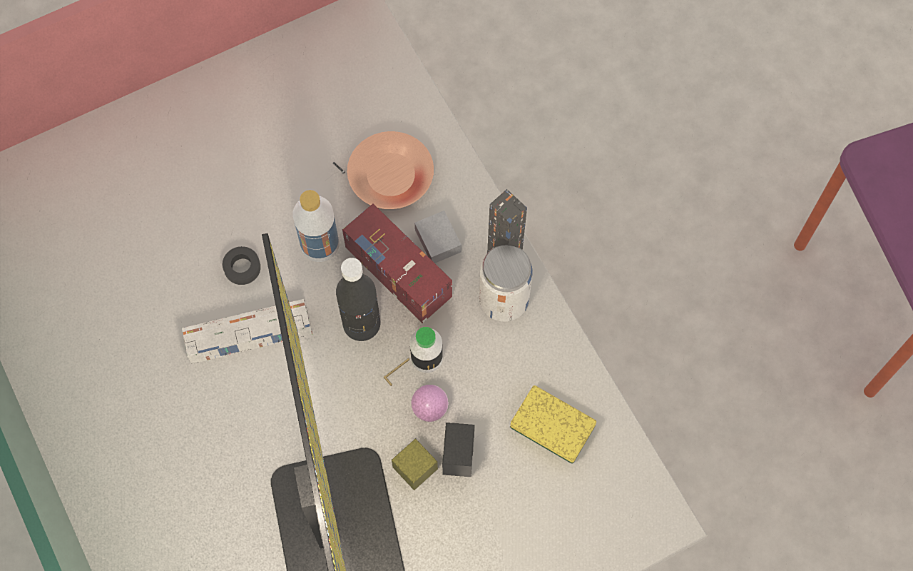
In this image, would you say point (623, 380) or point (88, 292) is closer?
point (88, 292)

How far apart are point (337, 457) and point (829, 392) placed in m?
1.45

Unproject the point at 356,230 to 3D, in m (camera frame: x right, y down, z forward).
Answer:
(-0.157, -0.087, 2.210)

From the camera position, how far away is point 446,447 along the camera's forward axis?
208.4 centimetres

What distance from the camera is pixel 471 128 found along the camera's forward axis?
3.41 metres

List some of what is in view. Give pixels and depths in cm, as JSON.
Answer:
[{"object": "box", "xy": [506, 221], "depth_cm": 208.4}, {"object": "sponge", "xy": [553, 424], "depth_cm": 214.1}]

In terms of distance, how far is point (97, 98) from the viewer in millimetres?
2349

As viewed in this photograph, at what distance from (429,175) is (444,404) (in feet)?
1.32

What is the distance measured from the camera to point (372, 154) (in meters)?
2.33

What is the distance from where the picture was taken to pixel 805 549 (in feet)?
9.95

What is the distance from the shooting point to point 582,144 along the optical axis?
11.147ft

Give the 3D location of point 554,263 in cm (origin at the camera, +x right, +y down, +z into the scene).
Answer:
(22.9, -5.1, 328.2)

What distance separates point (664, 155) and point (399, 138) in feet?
3.98

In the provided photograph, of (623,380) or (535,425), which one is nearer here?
(535,425)

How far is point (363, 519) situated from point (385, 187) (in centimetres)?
55.4

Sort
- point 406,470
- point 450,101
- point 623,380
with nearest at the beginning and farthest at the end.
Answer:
point 406,470, point 623,380, point 450,101

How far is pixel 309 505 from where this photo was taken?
1.84 meters

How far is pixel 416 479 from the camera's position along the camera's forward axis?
208.5cm
